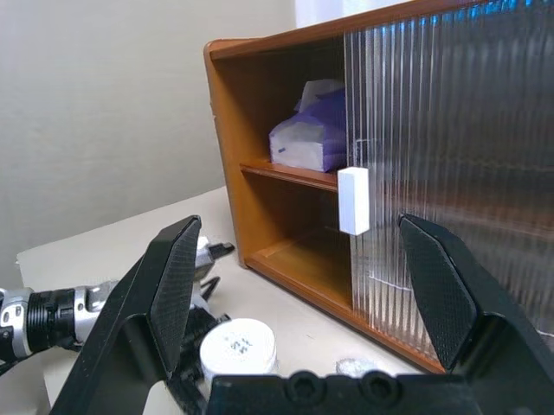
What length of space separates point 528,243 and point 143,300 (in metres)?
0.236

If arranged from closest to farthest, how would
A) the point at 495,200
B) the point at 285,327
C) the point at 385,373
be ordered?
1. the point at 385,373
2. the point at 495,200
3. the point at 285,327

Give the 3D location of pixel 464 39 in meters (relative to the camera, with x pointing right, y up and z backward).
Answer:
(0.115, 0.100, -0.203)

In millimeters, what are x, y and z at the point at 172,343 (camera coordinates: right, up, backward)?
(-23, -32, -79)

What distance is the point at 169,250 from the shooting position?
0.084 meters

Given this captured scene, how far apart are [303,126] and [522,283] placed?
9.66 inches

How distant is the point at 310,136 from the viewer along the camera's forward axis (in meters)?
0.373

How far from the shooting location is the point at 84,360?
61mm

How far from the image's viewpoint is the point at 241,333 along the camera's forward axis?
0.840ft

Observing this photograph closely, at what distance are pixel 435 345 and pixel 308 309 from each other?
32.7 centimetres

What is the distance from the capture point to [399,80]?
0.239 metres

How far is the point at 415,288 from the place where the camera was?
0.315ft

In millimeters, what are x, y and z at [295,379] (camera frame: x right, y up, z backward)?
(4, -32, -63)

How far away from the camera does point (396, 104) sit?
0.811 feet

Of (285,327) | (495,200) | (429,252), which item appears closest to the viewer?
(429,252)

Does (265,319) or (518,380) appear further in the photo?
(265,319)

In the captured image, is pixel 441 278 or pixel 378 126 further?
pixel 378 126

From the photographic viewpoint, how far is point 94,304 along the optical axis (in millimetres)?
321

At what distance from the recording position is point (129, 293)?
0.072 metres

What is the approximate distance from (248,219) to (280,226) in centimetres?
5.8

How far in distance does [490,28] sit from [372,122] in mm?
94

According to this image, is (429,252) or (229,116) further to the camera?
(229,116)

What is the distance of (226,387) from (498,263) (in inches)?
9.28
